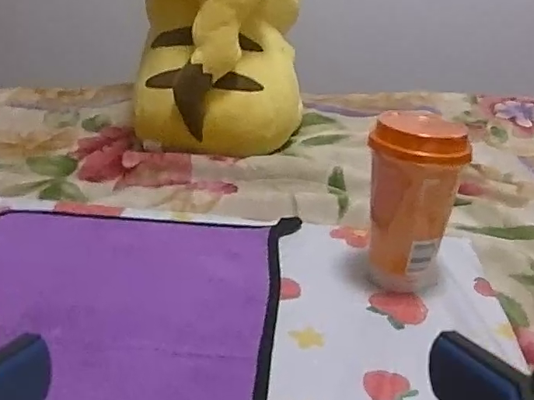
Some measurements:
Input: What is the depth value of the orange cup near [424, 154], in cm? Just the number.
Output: 39.9
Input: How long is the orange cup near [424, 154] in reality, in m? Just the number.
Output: 0.140
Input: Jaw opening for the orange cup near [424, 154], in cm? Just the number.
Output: 6.5
